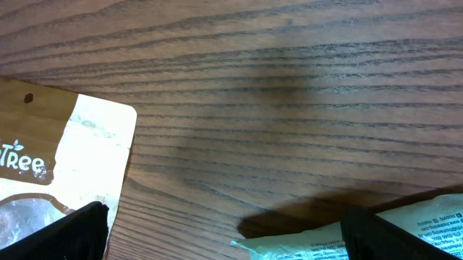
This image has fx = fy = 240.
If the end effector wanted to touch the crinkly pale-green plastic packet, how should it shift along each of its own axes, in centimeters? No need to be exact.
Right: 9 centimetres, down: 1 centimetre, forward: 1 centimetre
